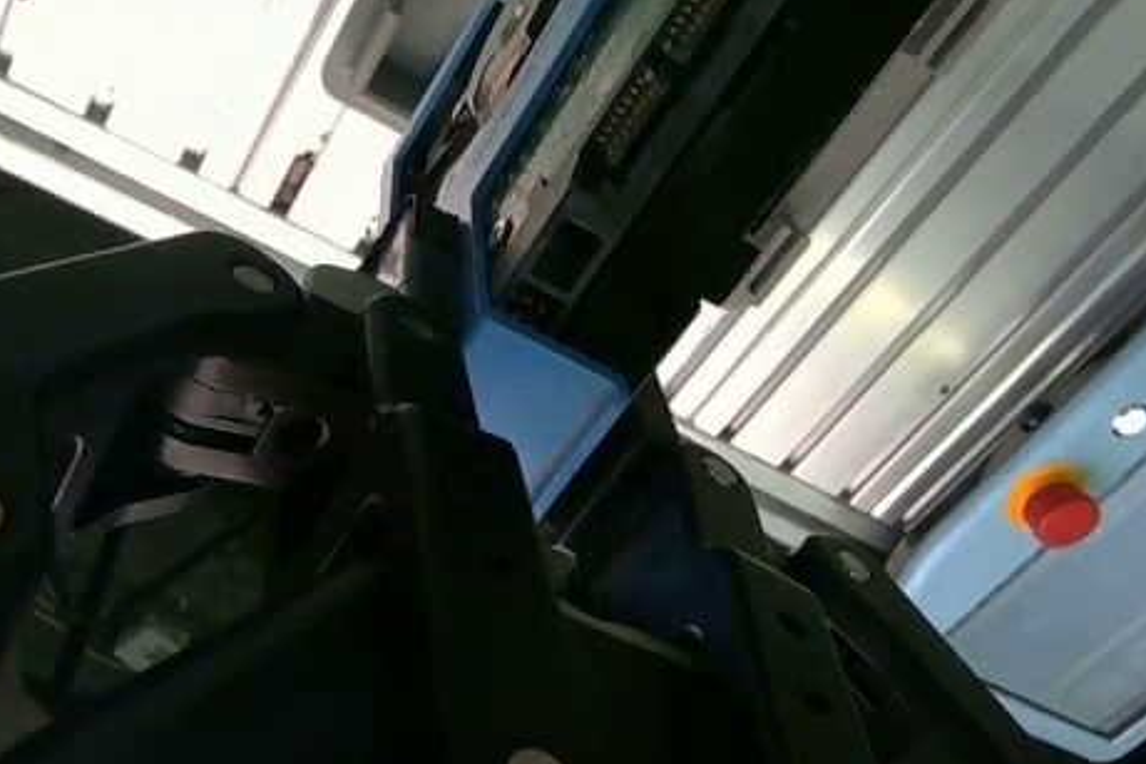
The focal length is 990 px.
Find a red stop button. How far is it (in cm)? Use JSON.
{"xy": [1062, 516], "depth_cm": 43.7}
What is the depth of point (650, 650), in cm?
9.5
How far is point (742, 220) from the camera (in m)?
0.125
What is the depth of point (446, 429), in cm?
9.8
